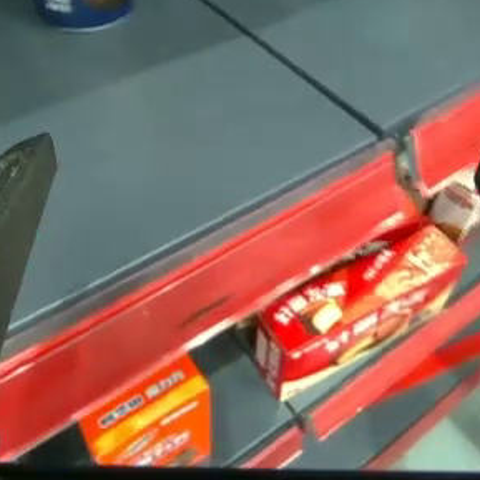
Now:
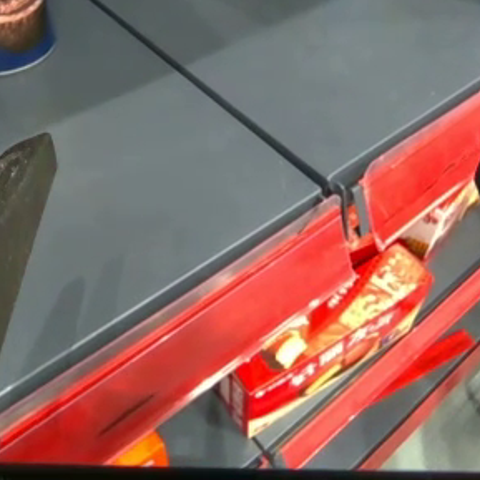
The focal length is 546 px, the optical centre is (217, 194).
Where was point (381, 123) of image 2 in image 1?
[431, 85]
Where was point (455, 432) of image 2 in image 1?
[479, 429]
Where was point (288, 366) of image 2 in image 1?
[323, 331]
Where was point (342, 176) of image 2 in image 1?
[396, 127]
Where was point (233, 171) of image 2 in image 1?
[297, 118]
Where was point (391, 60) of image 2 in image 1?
[441, 32]
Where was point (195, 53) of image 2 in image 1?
[262, 21]
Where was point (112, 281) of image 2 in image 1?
[192, 200]
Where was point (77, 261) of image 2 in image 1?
[162, 183]
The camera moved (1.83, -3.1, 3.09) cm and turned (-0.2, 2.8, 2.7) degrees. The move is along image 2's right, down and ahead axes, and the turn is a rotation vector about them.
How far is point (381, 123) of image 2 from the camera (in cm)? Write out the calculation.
Same point in image 1: (431, 85)
Lens distortion: small
Without the rotation = (431, 85) rotated by (0.2, -2.8, -2.7) degrees = (396, 76)
Disparity in y = 76 - 123 = -47 px
Pixels from centre = 76 - 194 = -118 px
Depth = (focal length * move down - pixels from centre * move ahead) / disparity = (546 * (-3.1) - (-118) * 3.09) / (-47) = (-1692.6 - (-364.62)) / (-47) = -1327.98 / (-47) = 28.3 cm
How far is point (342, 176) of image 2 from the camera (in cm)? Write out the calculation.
Same point in image 1: (396, 127)
Lens distortion: small
Without the rotation = (396, 127) rotated by (0.2, -2.8, -2.7) degrees = (364, 118)
Disparity in y = 118 - 176 = -58 px
Pixels from centre = 118 - 194 = -76 px
Depth = (focal length * move down - pixels from centre * move ahead) / disparity = (546 * (-3.1) - (-76) * 3.09) / (-58) = (-1692.6 - (-234.84)) / (-58) = -1457.76 / (-58) = 25.1 cm
